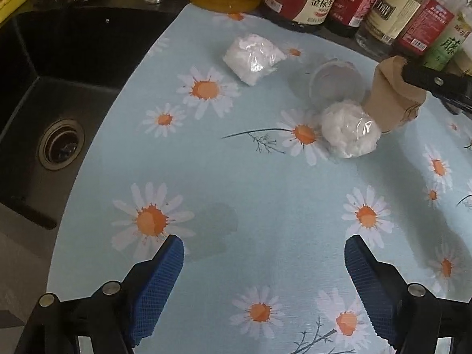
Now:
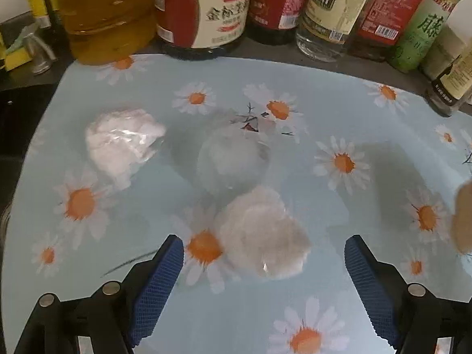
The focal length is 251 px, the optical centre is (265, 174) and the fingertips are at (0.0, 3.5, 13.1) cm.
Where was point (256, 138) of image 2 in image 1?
[353, 71]
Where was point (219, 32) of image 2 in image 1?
[314, 15]
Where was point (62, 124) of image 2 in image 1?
[186, 38]
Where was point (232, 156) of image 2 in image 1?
[334, 78]
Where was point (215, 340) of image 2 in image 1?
[307, 198]
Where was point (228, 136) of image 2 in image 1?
[336, 65]
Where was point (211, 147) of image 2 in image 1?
[320, 72]
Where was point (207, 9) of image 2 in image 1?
out of view
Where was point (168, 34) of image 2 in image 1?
[277, 5]
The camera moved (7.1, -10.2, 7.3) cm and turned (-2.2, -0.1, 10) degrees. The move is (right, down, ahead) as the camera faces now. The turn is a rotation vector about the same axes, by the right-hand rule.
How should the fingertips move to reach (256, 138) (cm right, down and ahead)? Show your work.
Same point in image 1: (353, 71)
Lens distortion: too large to triangulate
Estimated depth ~ 14.4 cm
Right of the camera = (x - centre x) * depth / focal length = (256 - 265) * 14.4 / 251 = -0.5 cm
Down from the camera = (y - centre y) * depth / focal length = (138 - 174) * 14.4 / 251 = -2.1 cm
From the fingertips = (right, down, depth) - fingertips = (-0.5, -2.1, 14.4) - (0.0, 3.5, 13.1) = (-0.5, -5.6, 1.3) cm
Between the fingers? no
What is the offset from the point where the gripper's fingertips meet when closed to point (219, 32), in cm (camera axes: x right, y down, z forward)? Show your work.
Same point in image 1: (314, 15)
Lens distortion: too large to triangulate
Estimated depth ~ 20.8 cm
Right of the camera ~ -4.4 cm
Down from the camera ~ -13.4 cm
From the fingertips = (right, down, depth) - fingertips = (-4.4, -13.4, 20.8) - (0.0, 3.5, 13.1) = (-4.4, -16.9, 7.7) cm
Between the fingers? no
